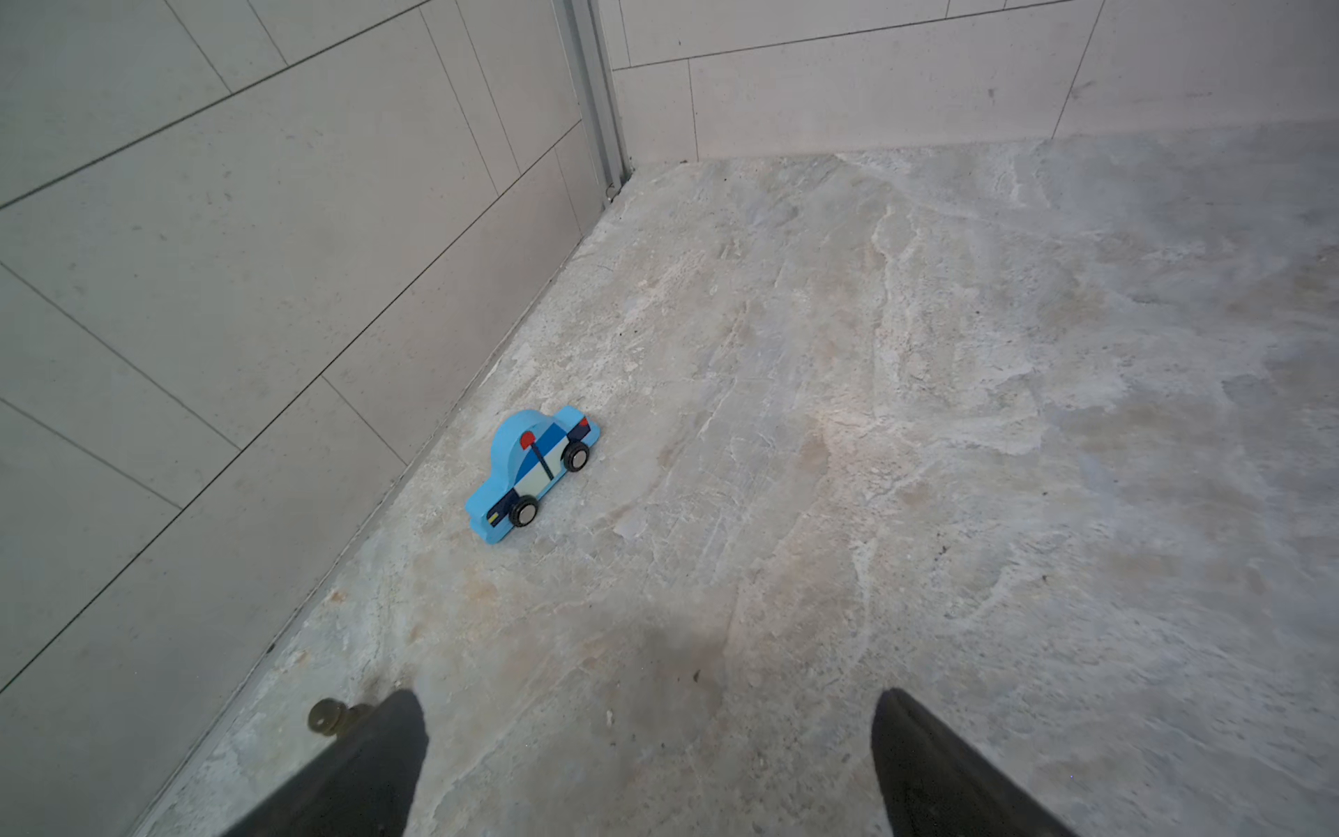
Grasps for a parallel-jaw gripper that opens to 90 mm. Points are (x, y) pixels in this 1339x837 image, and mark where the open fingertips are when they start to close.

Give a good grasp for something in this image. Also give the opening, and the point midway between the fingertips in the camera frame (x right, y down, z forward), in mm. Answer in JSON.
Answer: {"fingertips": [[482, 451], [596, 490]], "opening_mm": 81, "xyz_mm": [-61, 13, 256]}

